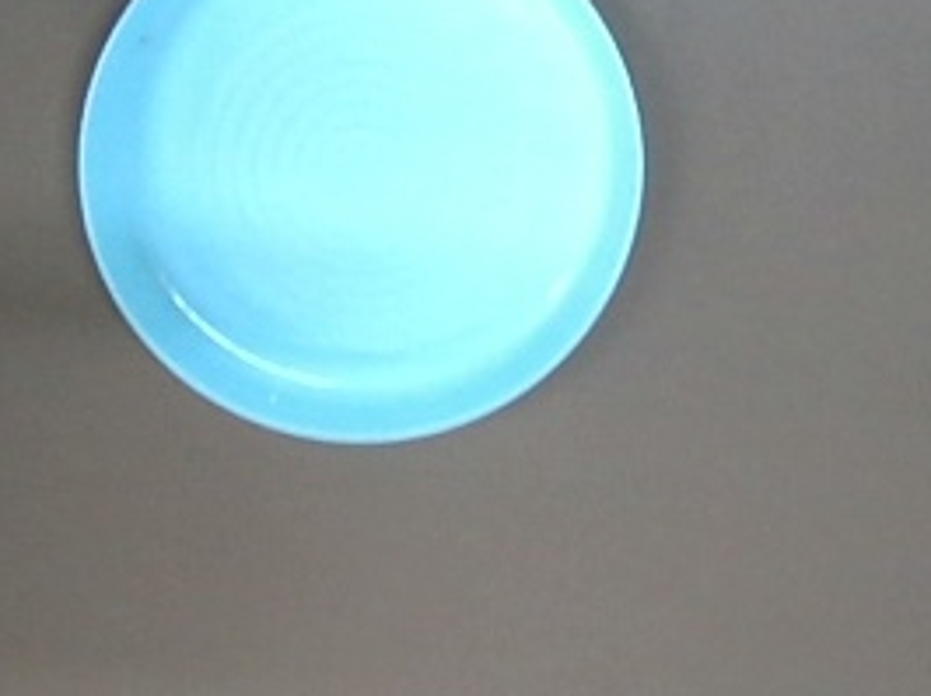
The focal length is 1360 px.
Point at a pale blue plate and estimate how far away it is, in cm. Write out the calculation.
Location: (358, 166)
Opposite edges: (78, 166), (642, 166)
Span in pixels = 642 - 78 = 564 px
True span ≈ 18.7 cm
Distance from the camera = focal length × true span / span in pixels = 1360 × 18.7 / 564 = 45.1 cm
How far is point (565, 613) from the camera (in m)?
0.526
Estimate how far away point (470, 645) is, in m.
0.530
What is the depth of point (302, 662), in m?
0.531
